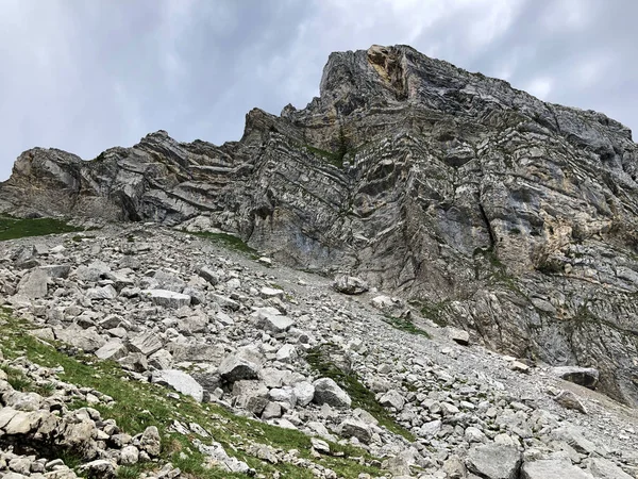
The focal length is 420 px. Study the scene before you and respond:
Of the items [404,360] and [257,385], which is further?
[404,360]

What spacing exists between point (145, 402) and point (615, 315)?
5111 cm

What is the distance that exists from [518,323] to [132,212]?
63634 millimetres

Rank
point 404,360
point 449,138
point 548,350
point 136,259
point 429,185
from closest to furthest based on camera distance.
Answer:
point 404,360 → point 136,259 → point 548,350 → point 429,185 → point 449,138

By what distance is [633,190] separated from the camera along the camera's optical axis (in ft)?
242

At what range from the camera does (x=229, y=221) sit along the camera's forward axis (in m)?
72.3

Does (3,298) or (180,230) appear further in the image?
(180,230)

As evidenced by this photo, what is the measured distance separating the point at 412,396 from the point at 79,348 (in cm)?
1609

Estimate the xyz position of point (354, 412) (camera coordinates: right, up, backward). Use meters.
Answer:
(1.62, -7.87, -19.19)

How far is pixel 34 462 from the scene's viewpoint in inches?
284

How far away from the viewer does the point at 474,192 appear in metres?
62.2

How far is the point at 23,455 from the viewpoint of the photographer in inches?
296

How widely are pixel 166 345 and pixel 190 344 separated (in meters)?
1.17

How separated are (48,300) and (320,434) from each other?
56.8ft

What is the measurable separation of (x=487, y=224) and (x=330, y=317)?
3585 centimetres

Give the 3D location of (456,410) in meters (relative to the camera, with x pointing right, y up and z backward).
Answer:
(6.76, -8.38, -20.69)

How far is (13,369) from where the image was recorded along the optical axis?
1040 centimetres

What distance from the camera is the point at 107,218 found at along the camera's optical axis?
73500 mm

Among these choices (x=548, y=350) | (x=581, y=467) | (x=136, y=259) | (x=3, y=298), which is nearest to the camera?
(x=581, y=467)

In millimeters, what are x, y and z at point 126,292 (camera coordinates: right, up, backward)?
(-12138, -3310, -26484)

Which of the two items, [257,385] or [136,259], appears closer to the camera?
[257,385]

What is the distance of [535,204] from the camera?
57.8m

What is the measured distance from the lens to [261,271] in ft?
159
